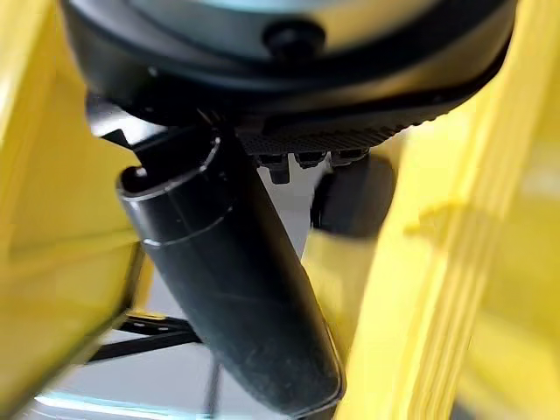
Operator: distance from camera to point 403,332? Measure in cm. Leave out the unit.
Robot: 25.4
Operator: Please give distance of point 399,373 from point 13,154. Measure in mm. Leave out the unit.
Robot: 372
